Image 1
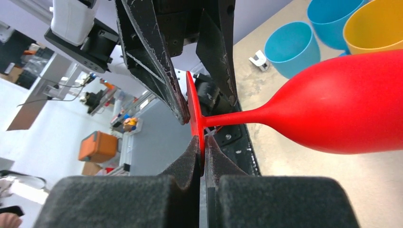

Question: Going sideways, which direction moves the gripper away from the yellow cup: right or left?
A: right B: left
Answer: B

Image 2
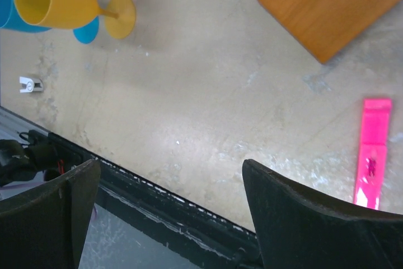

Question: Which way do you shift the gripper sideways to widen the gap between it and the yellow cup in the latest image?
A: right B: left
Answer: A

